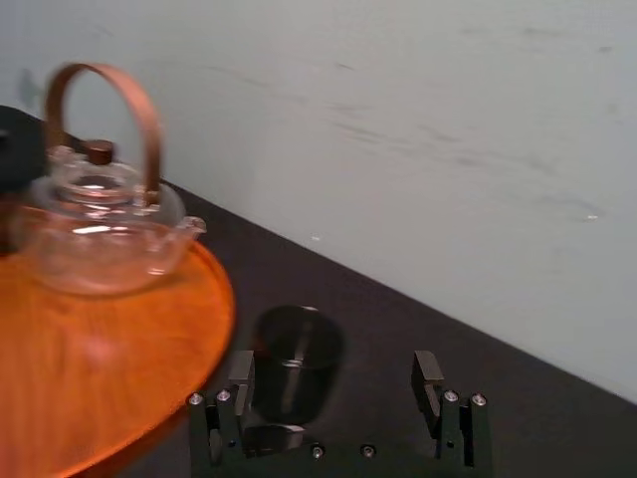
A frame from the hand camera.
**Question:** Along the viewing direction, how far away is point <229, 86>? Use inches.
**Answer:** 20.3 inches

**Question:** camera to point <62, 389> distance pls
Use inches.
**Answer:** 10.4 inches

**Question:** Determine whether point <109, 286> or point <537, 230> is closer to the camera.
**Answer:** point <109, 286>

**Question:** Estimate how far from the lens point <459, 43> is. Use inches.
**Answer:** 14.8 inches

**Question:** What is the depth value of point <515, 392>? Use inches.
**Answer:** 14.2 inches

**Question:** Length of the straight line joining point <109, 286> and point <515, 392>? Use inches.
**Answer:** 14.9 inches

